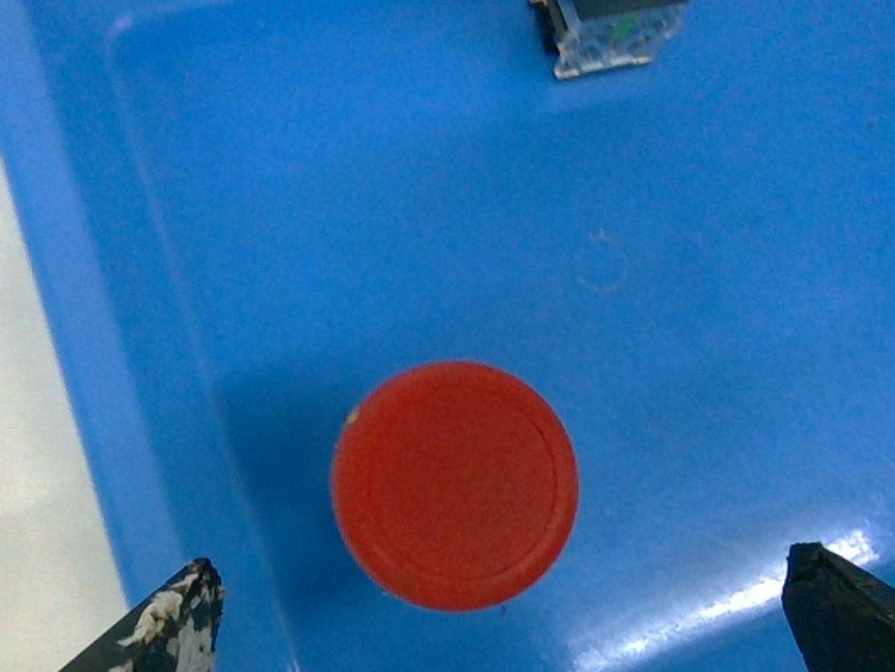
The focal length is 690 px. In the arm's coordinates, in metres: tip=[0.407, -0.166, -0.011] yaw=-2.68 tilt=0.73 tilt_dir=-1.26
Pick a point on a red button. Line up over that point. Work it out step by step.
Red button: pixel (453, 485)
Spot straight below the gripper: (504, 581)
Error right in the image ≈ -0.009 m
Error up in the image ≈ 0.014 m
Image right, in the arm's axes = (cos(yaw), sin(yaw)) = (cos(-2.68), sin(-2.68)) = (-0.895, -0.445)
Image up, in the arm's axes = (-sin(yaw), cos(yaw)) = (0.445, -0.895)
Move = error right * image right + error up * image up = -0.009 * (-0.895, -0.445) + 0.014 * (0.445, -0.895) = (0.014, -0.009) m
New position = tip + move = (0.407, -0.166) + (0.014, -0.009) = (0.421, -0.175) m
Length of the move = sqrt(0.014^2 + (-0.009)^2) = 0.017 m
Already lined up (within 0.02 m)? 0.017 < 0.02, so yes
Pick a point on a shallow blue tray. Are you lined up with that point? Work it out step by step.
Shallow blue tray: pixel (742, 307)
Spot straight below the gripper: (504, 581)
Error right in the image ≈ 0.089 m
Error up in the image ≈ 0.073 m
Image right, in the arm's axes = (cos(yaw), sin(yaw)) = (cos(-2.68), sin(-2.68)) = (-0.895, -0.445)
Image up, in the arm's axes = (-sin(yaw), cos(yaw)) = (0.445, -0.895)
Move = error right * image right + error up * image up = 0.089 * (-0.895, -0.445) + 0.073 * (0.445, -0.895) = (-0.047, -0.105) m
New position = tip + move = (0.407, -0.166) + (-0.047, -0.105) = (0.360, -0.271) m
Length of the move = sqrt((-0.047)^2 + (-0.105)^2) = 0.115 m
Lined up (within 0.02 m)? 0.115 >= 0.02, so no
